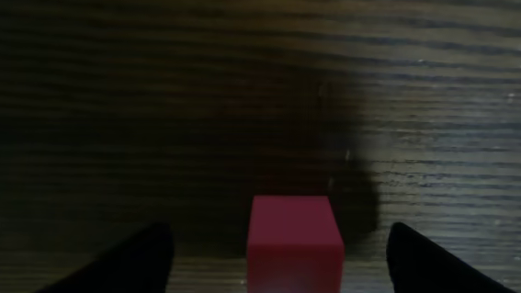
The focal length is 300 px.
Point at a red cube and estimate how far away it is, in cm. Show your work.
Location: (296, 245)
Endpoints: (247, 245), (343, 245)
Size in pixels = 343 - 247 = 96 px
True size ≈ 2.5 cm
Depth = focal length * true size / size in pixels = 300 * 2.5 / 96 = 7.8 cm
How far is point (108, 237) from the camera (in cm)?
10.8
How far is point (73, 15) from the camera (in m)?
0.090
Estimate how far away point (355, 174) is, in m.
0.102
